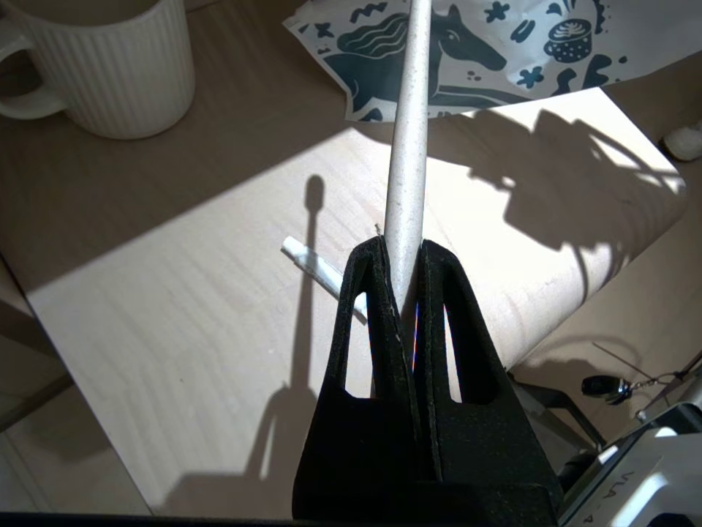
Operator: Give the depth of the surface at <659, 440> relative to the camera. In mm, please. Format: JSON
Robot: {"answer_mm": 397}
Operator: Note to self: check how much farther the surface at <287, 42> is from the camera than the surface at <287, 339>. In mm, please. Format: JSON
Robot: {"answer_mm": 84}
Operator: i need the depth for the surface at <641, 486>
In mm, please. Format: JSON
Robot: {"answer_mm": 361}
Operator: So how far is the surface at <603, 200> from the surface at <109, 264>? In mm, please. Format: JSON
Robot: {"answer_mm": 363}
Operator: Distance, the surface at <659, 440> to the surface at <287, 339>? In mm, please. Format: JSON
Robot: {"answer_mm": 339}
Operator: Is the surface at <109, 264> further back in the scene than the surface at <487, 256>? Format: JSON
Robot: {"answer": false}
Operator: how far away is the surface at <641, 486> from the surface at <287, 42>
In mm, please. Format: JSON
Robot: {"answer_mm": 444}
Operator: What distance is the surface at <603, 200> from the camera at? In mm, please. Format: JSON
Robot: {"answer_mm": 376}
